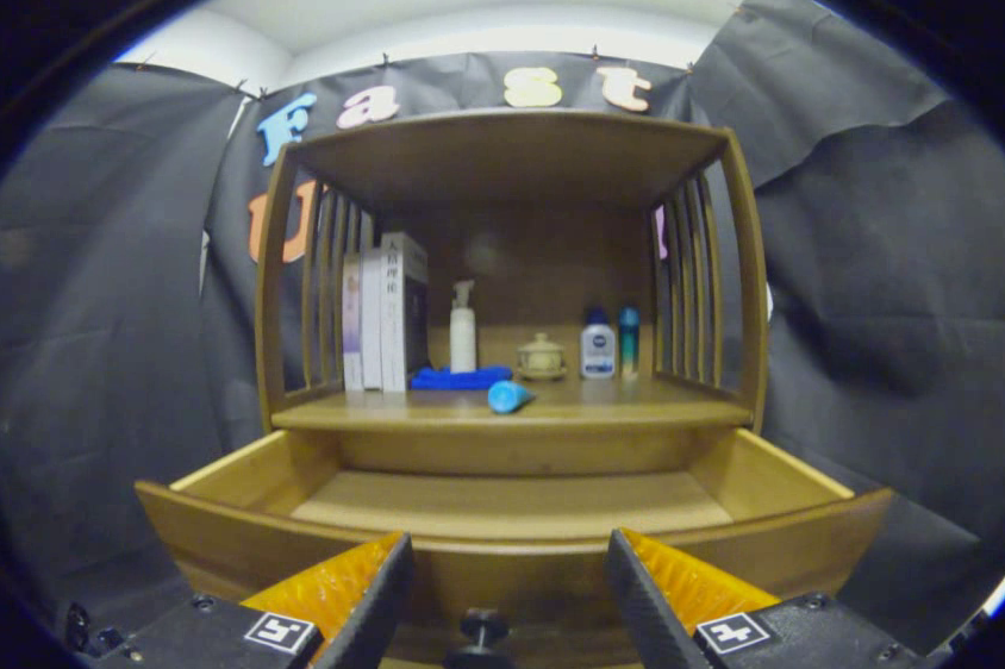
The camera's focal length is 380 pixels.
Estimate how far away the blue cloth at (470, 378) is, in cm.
57.6
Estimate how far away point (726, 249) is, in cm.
83.2
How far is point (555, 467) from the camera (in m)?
0.49
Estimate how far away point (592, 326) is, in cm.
65.8
